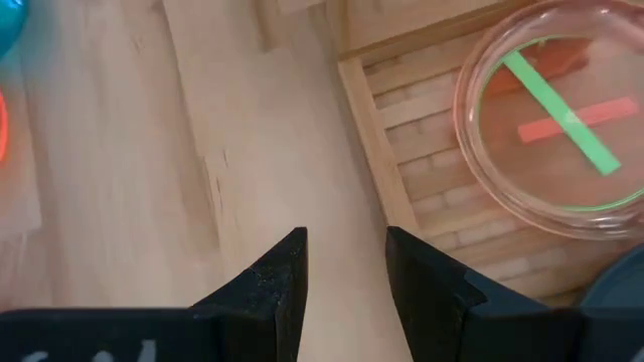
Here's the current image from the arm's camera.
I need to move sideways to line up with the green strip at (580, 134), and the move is 0.158 meters to the right.
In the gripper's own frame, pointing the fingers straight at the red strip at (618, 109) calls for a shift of 0.183 meters to the right and 0.027 meters up.
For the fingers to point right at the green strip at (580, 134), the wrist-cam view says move up.
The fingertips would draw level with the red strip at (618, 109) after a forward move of 0.119 meters.
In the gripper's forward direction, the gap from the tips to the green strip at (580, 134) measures 0.113 meters.
